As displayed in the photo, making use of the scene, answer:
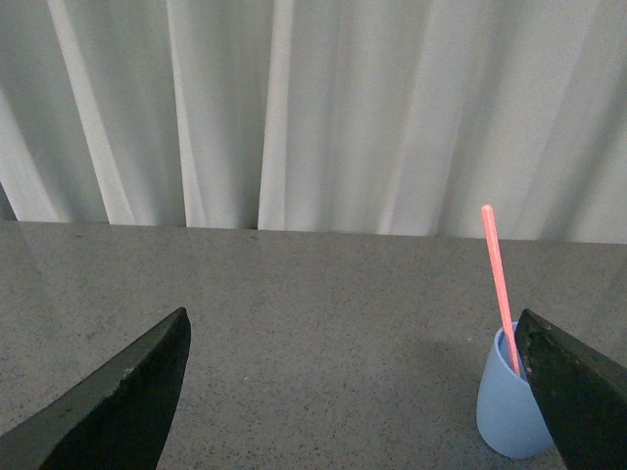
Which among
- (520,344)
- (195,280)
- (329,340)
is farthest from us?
(195,280)

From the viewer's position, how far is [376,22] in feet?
1.616

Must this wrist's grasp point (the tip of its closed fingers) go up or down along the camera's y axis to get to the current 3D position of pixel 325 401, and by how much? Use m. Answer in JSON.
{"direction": "down", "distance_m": 0.136}

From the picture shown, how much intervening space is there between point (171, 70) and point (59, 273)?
0.329 meters

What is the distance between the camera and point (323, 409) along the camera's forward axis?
1.223ft

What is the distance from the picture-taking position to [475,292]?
53.7cm

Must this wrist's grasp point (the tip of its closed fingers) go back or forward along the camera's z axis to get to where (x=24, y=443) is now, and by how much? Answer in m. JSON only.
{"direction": "back", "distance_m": 0.043}

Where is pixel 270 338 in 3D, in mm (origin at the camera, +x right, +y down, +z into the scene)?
(-49, 113, 452)

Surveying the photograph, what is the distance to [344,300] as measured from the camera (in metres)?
0.515

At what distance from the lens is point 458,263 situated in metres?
0.597

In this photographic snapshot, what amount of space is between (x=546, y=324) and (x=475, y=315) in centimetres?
43.9

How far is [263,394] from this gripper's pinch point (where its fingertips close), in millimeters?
318

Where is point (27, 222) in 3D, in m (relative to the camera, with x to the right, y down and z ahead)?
(-0.497, -0.031, 0.674)

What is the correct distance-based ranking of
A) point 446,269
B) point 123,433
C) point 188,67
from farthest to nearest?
point 446,269 → point 188,67 → point 123,433

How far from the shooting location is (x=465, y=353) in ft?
1.441

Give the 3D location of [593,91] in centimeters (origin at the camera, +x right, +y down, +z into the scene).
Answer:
(38.6, -20.6, 53.3)

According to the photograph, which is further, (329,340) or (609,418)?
(329,340)

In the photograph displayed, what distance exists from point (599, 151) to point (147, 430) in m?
0.715

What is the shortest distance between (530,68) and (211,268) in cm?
51.4

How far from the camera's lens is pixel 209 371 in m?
0.408

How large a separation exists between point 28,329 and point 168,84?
1.200ft

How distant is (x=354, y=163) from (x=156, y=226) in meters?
0.354

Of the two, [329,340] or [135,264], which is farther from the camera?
[135,264]

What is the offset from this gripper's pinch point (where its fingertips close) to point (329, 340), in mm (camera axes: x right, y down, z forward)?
(10, 94, 351)

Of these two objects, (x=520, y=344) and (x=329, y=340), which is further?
(x=329, y=340)

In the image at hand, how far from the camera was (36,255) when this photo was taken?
59.0 centimetres

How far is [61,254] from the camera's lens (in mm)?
594
